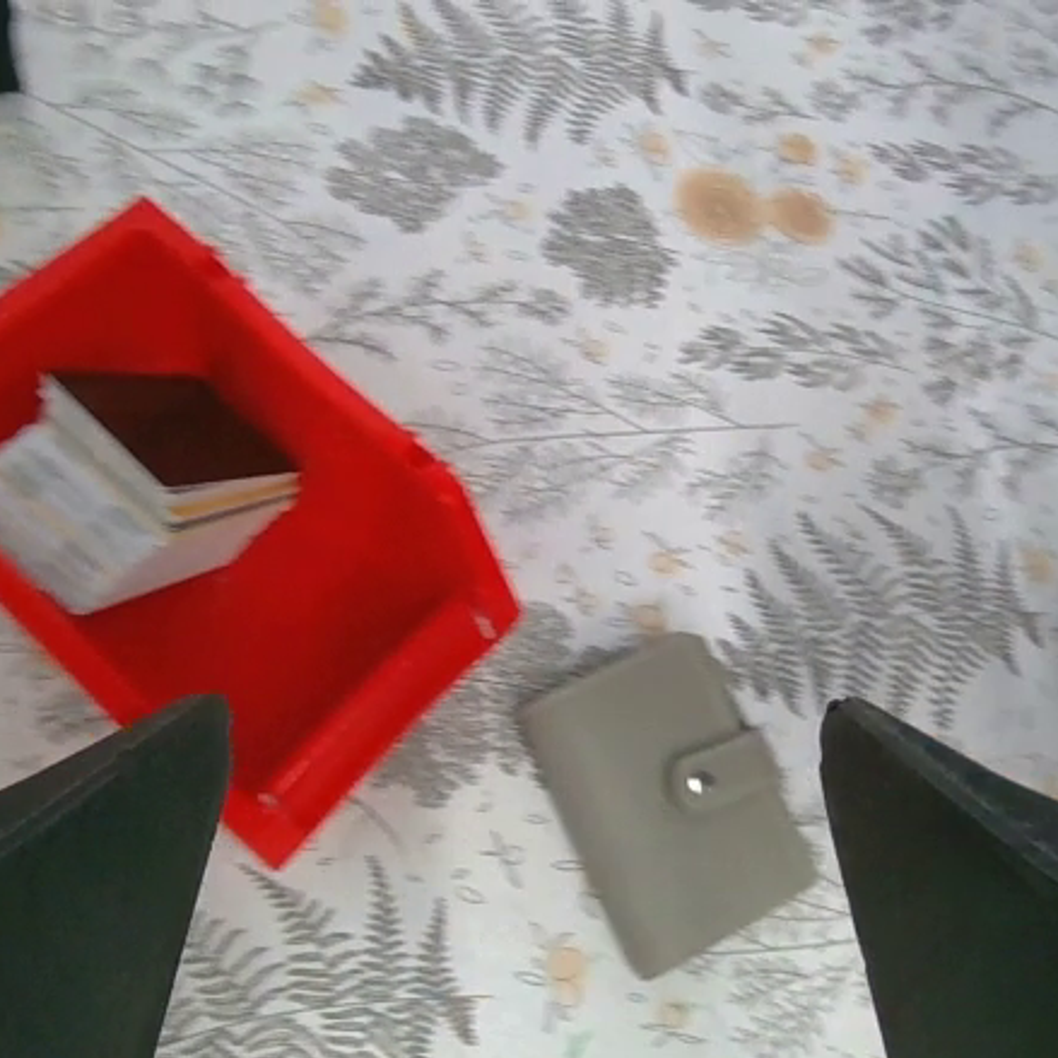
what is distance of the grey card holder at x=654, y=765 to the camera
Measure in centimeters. about 37.0 centimeters
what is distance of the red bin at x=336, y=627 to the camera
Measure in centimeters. about 37.6 centimeters
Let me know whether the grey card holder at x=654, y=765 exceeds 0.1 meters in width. no
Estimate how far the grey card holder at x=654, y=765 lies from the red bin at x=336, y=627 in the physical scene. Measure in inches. about 4.9 inches
